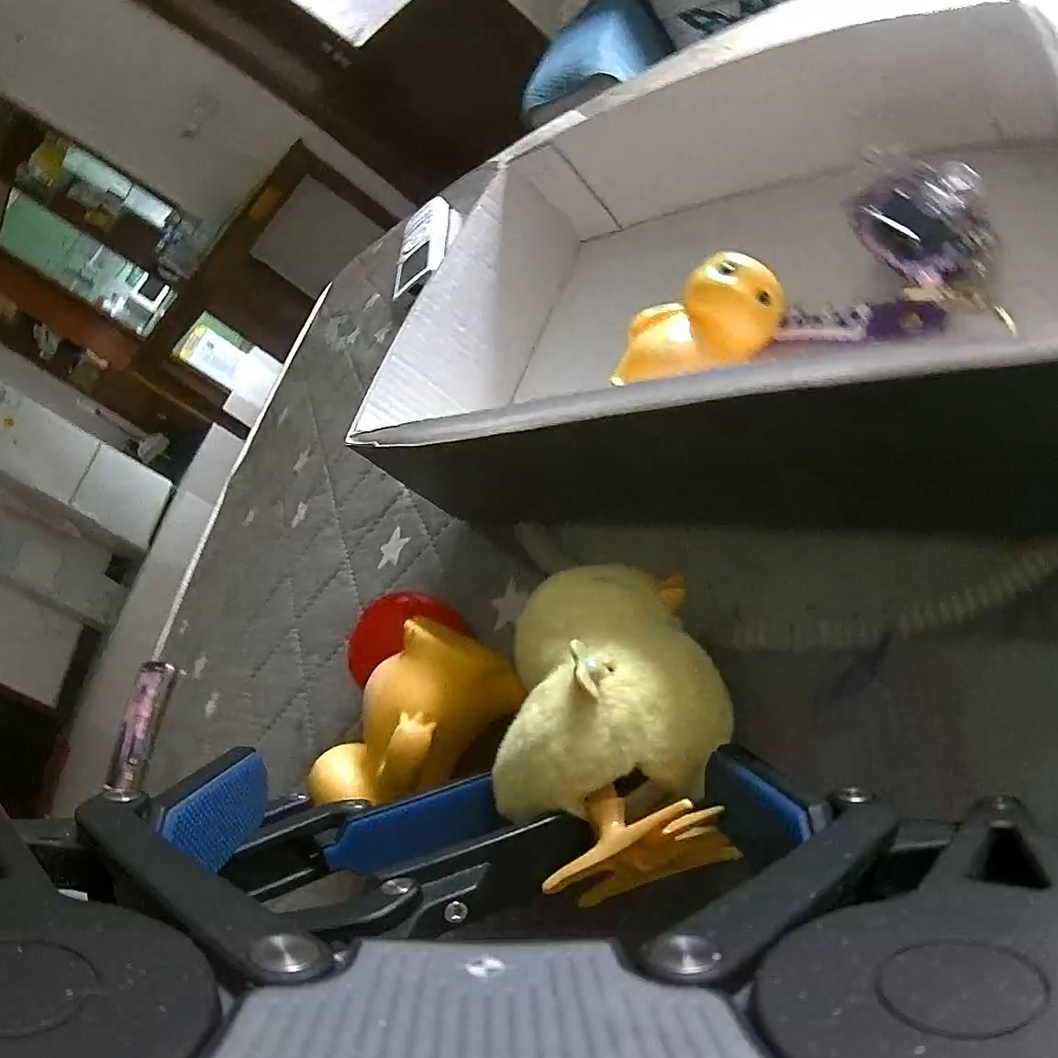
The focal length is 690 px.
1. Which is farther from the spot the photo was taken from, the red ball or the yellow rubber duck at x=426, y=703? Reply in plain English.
I'd go with the red ball.
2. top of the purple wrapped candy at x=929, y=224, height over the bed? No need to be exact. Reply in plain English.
Its top is 4 centimeters up.
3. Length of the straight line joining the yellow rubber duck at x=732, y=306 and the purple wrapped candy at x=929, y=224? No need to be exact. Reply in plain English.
Looks like 7 centimeters.
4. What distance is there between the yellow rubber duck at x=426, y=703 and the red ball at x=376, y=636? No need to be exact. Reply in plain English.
Somewhere around 7 centimeters.
